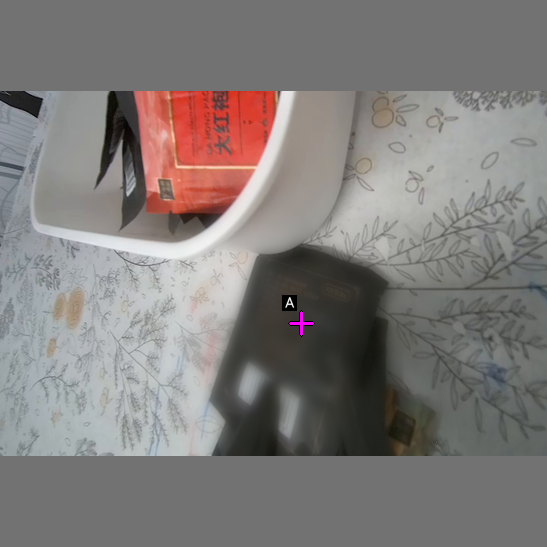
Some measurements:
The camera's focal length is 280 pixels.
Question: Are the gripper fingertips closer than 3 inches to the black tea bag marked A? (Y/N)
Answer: Y

